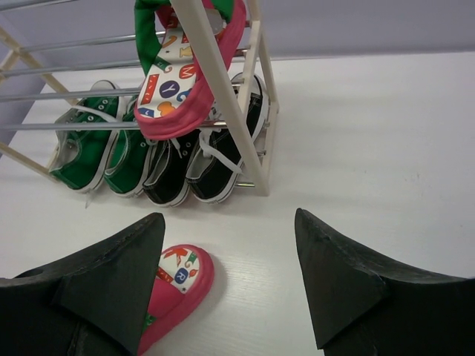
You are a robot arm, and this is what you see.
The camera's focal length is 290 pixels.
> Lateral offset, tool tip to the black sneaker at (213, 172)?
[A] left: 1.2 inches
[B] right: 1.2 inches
[A] left: 1.2 inches
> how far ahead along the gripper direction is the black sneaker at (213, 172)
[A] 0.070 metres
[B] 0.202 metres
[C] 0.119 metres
[B] 0.202 metres
